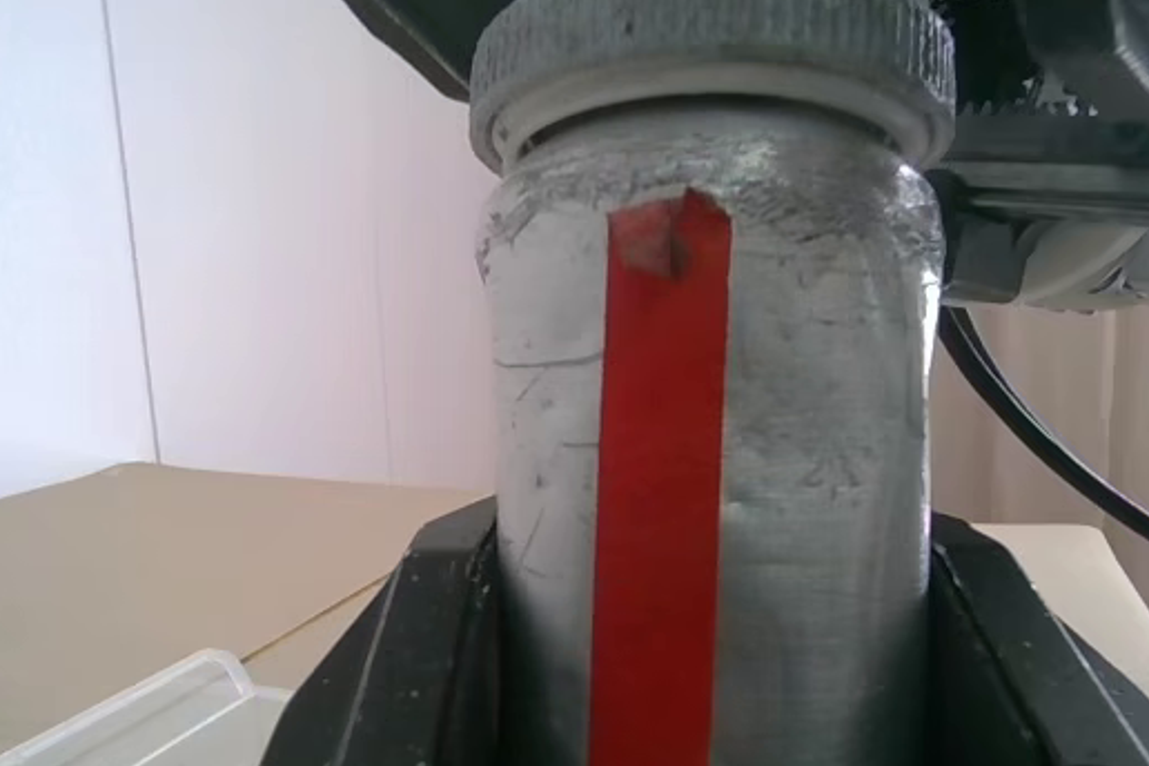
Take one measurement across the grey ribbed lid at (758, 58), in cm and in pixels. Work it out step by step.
Real size ≈ 3.9 cm
Edge pixels: (474, 63), (955, 55)
Apparent size = sqrt((955 - 474)^2 + (63 - 55)^2) = 481 px
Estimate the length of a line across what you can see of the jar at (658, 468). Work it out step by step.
Real size ≈ 3.5 cm
Edge pixels: (499, 468), (927, 468)
Apparent size = 927 - 499 = 428 px
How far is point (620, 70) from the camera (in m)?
0.06
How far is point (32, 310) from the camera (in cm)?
70.4
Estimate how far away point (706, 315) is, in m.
0.06
